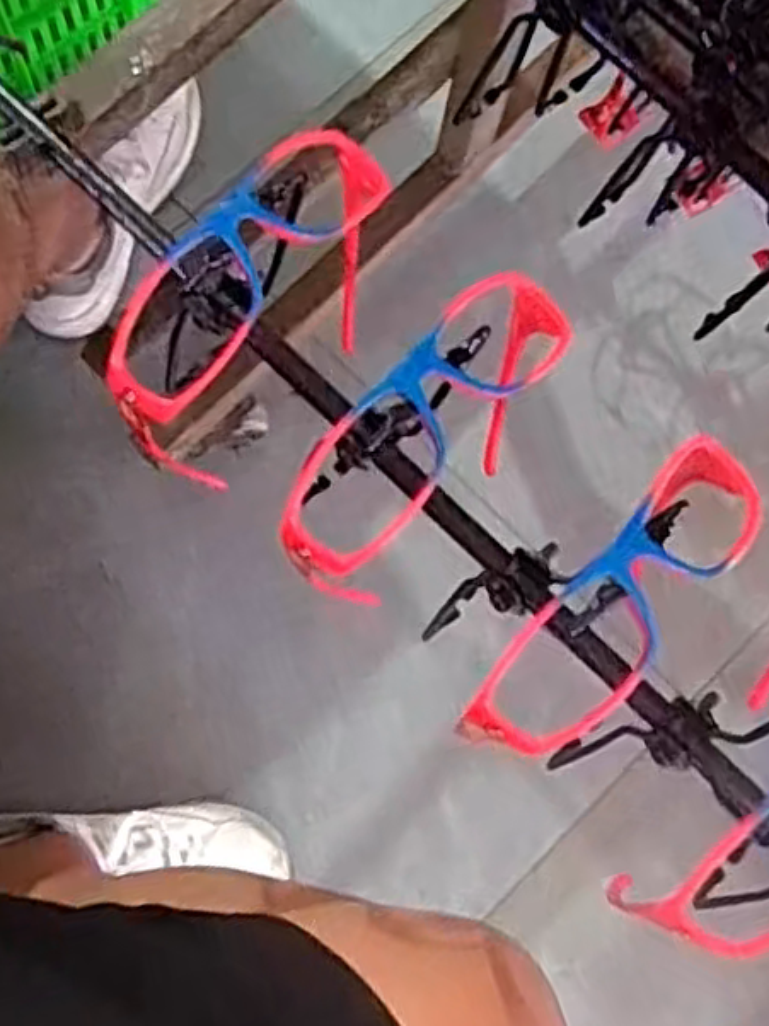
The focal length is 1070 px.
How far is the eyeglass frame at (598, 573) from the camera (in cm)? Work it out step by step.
Edge pixels: (743, 464), (503, 745)
Physical size ≈ 11.7 cm
Size in the image = √((743 − 503)² + (745 − 464)²) = 370 px
Depth = focal length × physical size / size in the image = 1070 × 11.7 / 370 = 33.8 cm
